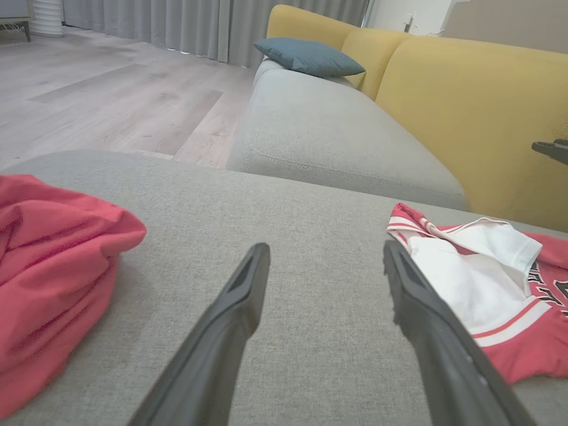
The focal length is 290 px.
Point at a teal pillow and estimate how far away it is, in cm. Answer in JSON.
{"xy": [307, 57], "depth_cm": 146.5}
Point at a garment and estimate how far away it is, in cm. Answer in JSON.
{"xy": [39, 237], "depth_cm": 14.8}
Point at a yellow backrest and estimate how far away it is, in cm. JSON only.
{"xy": [483, 98], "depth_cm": 75.2}
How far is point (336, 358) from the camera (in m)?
0.194
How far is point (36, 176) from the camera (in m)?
0.286
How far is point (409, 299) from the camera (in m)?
0.079
